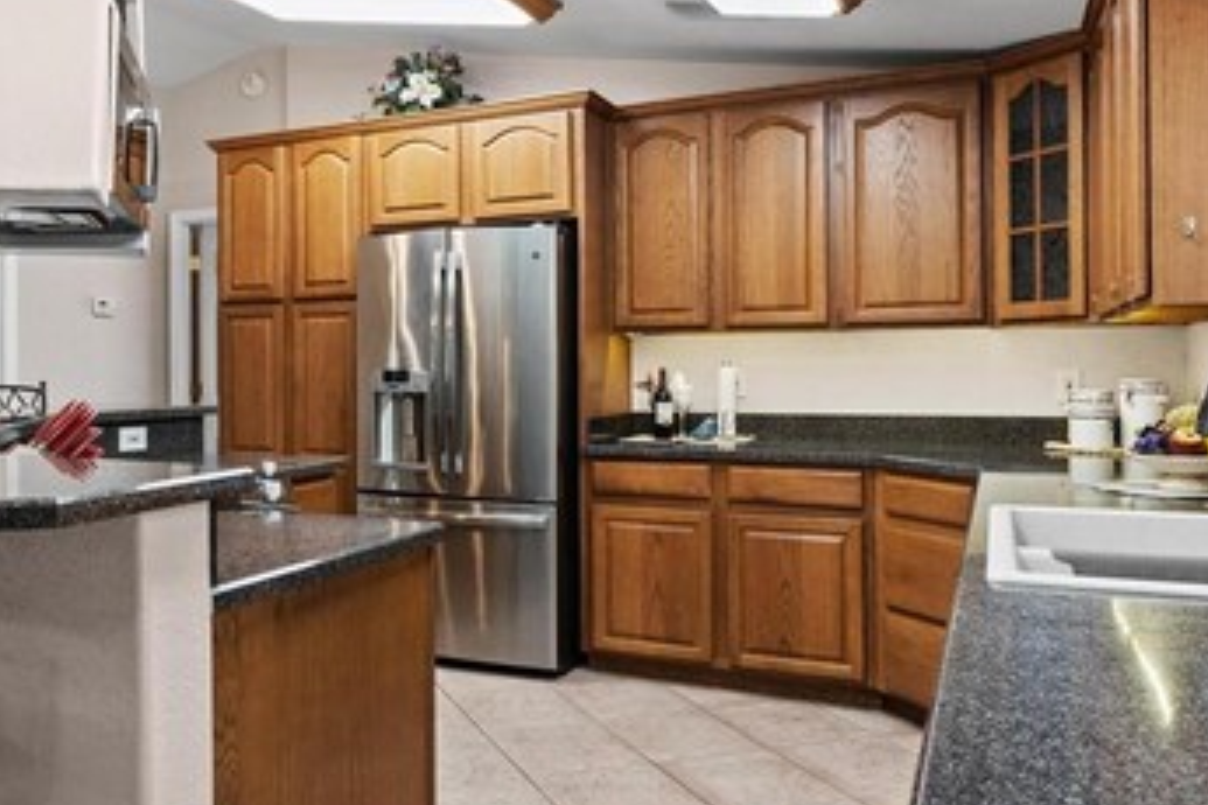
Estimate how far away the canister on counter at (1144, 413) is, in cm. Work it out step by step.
Edges: (1130, 378), (1130, 450)
Real size ~ 21.7 cm
Size in pixels = 450 - 378 = 72 px
Focal length ~ 1120 px
Distance from the camera = focal length * real size / size in pixels = 1120 * 21.7 / 72 = 337.6 cm
